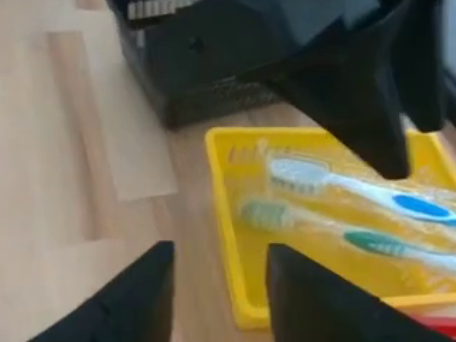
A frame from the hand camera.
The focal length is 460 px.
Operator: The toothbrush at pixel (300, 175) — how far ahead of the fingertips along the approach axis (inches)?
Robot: 6.0 inches.
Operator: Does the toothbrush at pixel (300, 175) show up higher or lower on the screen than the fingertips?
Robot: Higher.
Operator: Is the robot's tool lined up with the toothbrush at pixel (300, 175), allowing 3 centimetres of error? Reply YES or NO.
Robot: NO.
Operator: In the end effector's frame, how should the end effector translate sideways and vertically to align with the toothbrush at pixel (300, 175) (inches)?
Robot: 2.2 inches right, 1.3 inches down.
